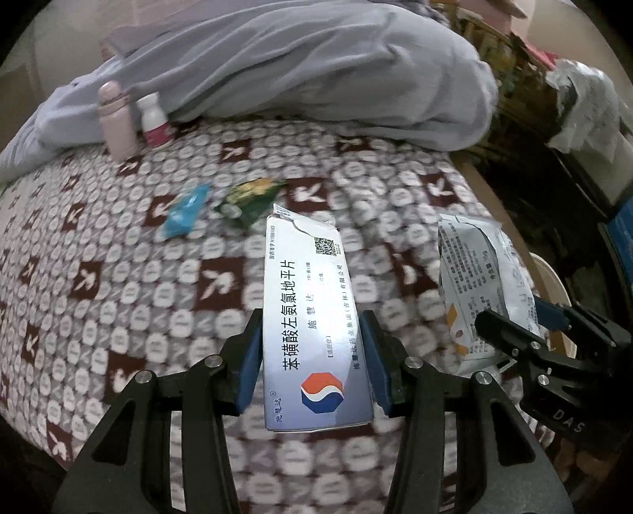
What distance is the patterned blanket at pixel (119,277) from the camera at?

Depth: 21.5 cm.

Is the spot at pixel (336,63) nearer to the camera than the spot at pixel (315,325), or the other way round?

The spot at pixel (315,325) is closer.

Depth comparison between the spot at pixel (296,166) and the spot at pixel (252,225): which is farther?

The spot at pixel (296,166) is further.

From where the camera is, is the spot at pixel (195,269) the more distant one compared to the spot at pixel (480,312)?

yep

Please report the distance between the lens and the spot at pixel (239,229).

The depth is 25.6 cm.

